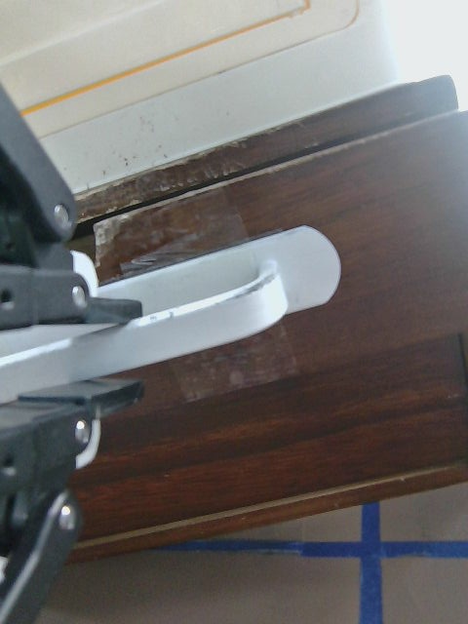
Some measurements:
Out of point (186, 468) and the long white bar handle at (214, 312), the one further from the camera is point (186, 468).
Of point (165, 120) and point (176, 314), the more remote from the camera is point (165, 120).
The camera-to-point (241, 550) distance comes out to 10.0 inches.
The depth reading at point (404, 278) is 8.2 inches.
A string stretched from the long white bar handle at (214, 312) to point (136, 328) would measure 1.0 inches.
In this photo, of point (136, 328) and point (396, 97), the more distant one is point (396, 97).
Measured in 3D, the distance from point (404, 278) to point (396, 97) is 3.0 inches.
